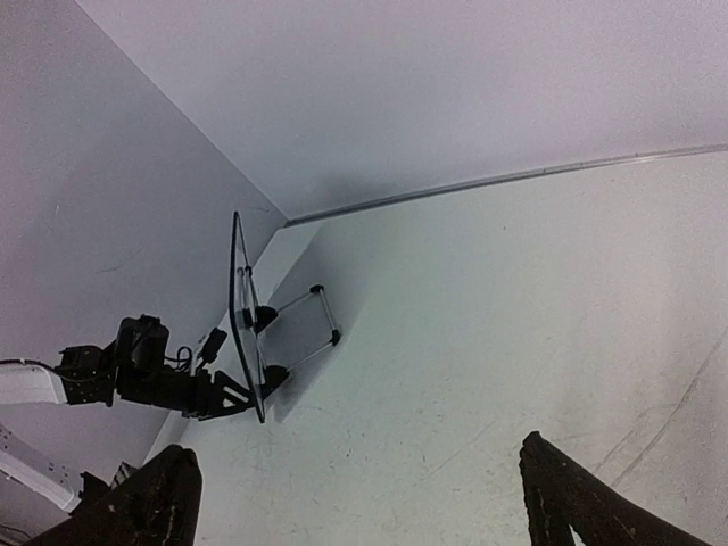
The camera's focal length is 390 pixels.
What's the depth to the surface at x=331, y=35? Use a full sentence.
Seen from the camera, the surface at x=331, y=35 lies at a depth of 519 mm.
From the camera, how far is the surface at x=327, y=251? Use a full sentence.
Seen from the camera, the surface at x=327, y=251 lies at a depth of 763 mm.
Based on this photo, what's the distance between the surface at x=486, y=155 and the surface at x=485, y=387? Use a full sentence.
The distance separating the surface at x=486, y=155 and the surface at x=485, y=387 is roughly 380 mm.
How far away does the surface at x=341, y=339 sit from the point where this was shot? Use a full sentence.
The camera sees the surface at x=341, y=339 at a depth of 577 mm.
Camera-to-surface at x=486, y=155 range? Use a full sentence.
The depth of the surface at x=486, y=155 is 590 mm.
Next: the surface at x=542, y=380 or the surface at x=594, y=141, which is closer to the camera? Use a full sentence.
Between the surface at x=542, y=380 and the surface at x=594, y=141, the one more in the foreground is the surface at x=542, y=380.
Determine the distance from the surface at x=331, y=35 to the surface at x=542, y=380. Use a full sentence.
Between the surface at x=331, y=35 and the surface at x=542, y=380, the distance is 544 mm.
Distance from camera to the surface at x=485, y=387: does it exceed 530 mm?
no
